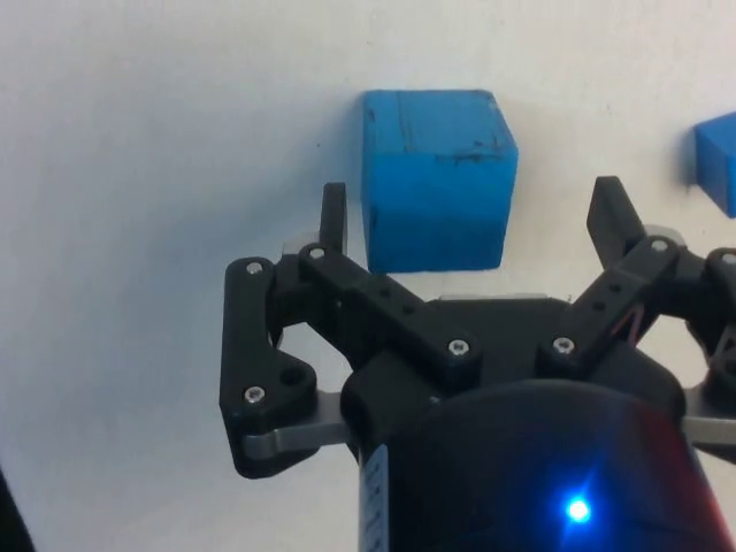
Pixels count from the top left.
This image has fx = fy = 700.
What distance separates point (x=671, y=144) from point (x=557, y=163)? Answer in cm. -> 4.7
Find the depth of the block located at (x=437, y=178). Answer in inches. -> 9.3
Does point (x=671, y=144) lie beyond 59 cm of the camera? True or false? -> False
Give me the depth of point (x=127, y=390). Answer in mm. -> 364
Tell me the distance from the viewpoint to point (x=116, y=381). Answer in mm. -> 360
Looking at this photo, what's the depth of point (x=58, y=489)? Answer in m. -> 0.409
